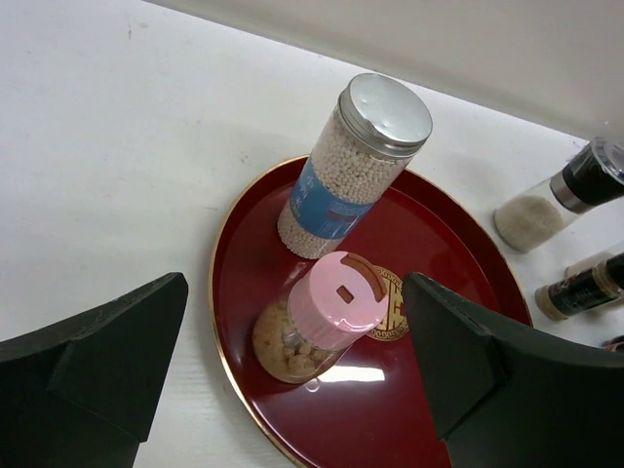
Along the approach direction, how far must the gripper still advance to reach the round red tray at (439, 244)?

167 millimetres.

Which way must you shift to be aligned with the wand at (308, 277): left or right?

I don't see any wand in this image.

